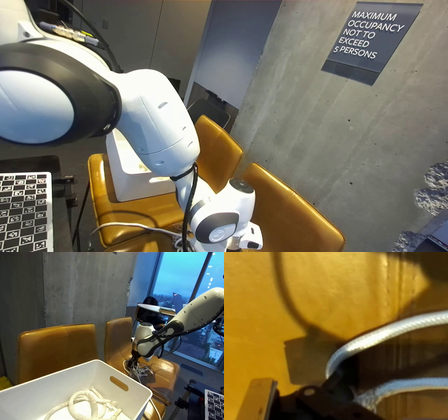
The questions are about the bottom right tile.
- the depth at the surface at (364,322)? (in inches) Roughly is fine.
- About 5 inches
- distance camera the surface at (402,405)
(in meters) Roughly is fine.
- About 0.16 meters
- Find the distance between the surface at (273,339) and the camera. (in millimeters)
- About 145 millimeters
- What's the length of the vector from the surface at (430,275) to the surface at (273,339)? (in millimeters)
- About 87 millimeters
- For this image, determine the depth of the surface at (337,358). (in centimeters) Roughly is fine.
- About 14 centimeters
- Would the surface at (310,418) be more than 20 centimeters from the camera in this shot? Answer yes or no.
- No
